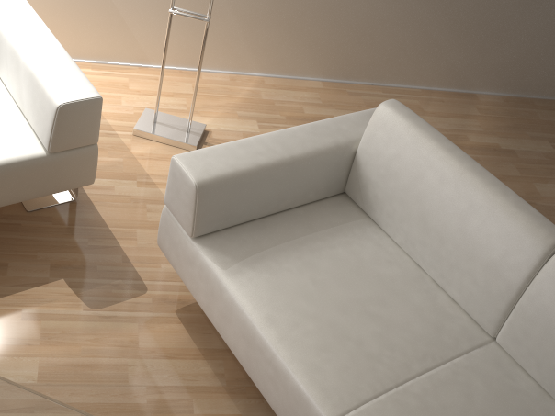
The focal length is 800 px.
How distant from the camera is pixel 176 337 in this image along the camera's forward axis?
8.90 feet

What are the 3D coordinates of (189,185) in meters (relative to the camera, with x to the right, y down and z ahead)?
(-0.26, -0.07, 2.43)

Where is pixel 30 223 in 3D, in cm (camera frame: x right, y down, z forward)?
(-91, 6, 294)

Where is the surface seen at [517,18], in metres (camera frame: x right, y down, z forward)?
(1.23, -0.96, 4.12)

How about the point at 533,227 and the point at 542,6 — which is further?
the point at 542,6

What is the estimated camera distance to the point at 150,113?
3564 millimetres

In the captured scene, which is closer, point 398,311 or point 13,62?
point 398,311

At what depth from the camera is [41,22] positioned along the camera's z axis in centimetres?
293

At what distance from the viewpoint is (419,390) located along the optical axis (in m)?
2.25

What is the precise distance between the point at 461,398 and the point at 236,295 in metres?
0.65

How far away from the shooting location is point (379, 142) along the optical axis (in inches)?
105

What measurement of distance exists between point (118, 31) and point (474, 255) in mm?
2112

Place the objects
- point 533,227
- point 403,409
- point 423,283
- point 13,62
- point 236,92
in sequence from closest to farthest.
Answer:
point 403,409, point 533,227, point 423,283, point 13,62, point 236,92

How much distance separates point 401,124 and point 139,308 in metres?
1.06

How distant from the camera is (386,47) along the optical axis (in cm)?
409

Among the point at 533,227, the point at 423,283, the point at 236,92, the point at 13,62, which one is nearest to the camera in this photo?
the point at 533,227

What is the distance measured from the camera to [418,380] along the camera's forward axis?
89.5 inches

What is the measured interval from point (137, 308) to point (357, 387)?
0.88 meters

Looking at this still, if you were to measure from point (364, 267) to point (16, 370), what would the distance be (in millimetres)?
1100

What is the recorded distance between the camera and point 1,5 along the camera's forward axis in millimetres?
2963

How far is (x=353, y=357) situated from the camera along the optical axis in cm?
228

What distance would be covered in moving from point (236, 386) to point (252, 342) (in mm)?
337

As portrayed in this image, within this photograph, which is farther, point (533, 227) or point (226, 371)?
point (226, 371)
